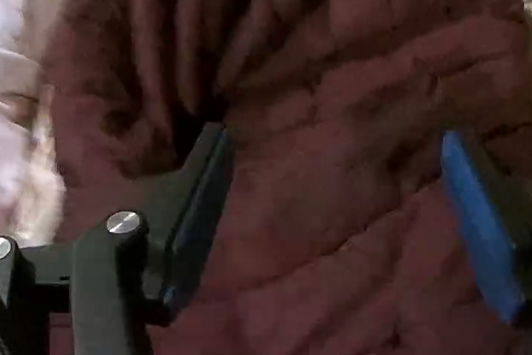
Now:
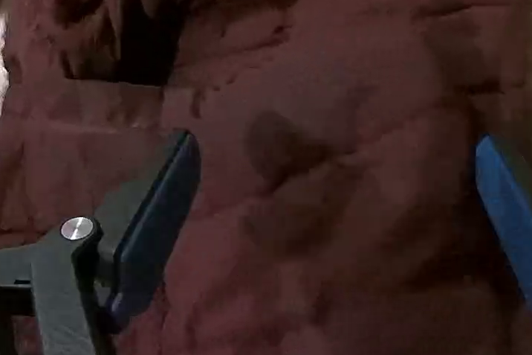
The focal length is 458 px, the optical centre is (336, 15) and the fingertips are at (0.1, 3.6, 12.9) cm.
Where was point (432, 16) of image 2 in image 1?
[444, 76]
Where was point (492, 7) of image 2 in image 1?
[496, 59]
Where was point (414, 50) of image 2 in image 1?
[433, 108]
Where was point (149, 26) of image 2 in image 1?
[194, 123]
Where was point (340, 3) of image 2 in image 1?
[361, 77]
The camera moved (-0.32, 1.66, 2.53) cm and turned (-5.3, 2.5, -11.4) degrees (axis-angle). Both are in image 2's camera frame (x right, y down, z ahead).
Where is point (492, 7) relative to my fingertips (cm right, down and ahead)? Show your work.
Same point in image 1: (496, 59)
Lens distortion: too large to triangulate
Estimated depth ~ 16.3 cm
Right of the camera ~ 5.8 cm
Down from the camera ~ -0.3 cm
From the fingertips = (right, down, depth) - fingertips = (5.8, -0.3, 16.3) - (0.1, 3.6, 12.9) = (5.7, -3.9, 3.4) cm
Is that point where the fingertips would close? no
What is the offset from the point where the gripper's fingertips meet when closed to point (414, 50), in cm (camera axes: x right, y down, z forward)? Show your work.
Same point in image 1: (433, 108)
Lens distortion: too large to triangulate
Estimated depth ~ 15.0 cm
Right of the camera = (x - centre x) * depth / focal length = (414 - 336) * 15.0 / 458 = 2.6 cm
Down from the camera = (y - centre y) * depth / focal length = (50 - 15) * 15.0 / 458 = 1.1 cm
From the fingertips = (right, down, depth) - fingertips = (2.6, 1.1, 15.0) - (0.1, 3.6, 12.9) = (2.5, -2.5, 2.1) cm
Is that point where the fingertips would close? no
